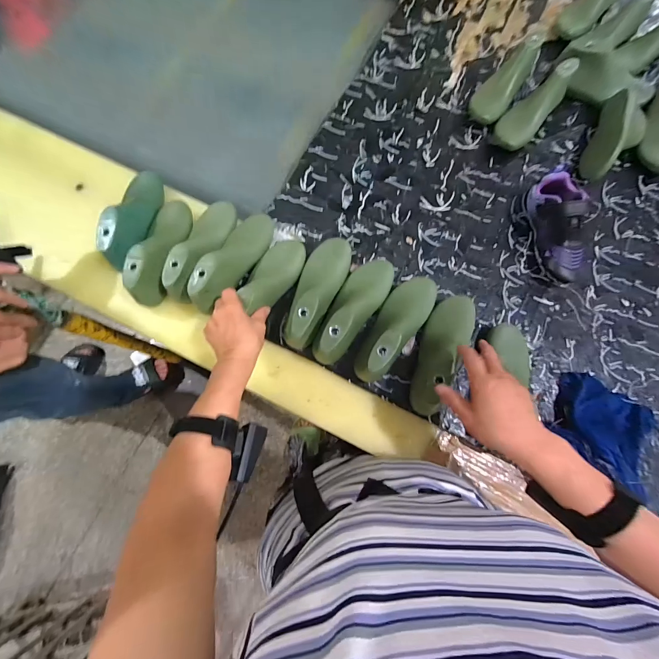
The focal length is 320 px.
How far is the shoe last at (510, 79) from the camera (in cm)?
64.9
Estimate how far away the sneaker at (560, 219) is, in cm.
55.8
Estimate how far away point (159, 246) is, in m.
0.528
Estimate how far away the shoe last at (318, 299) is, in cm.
52.6
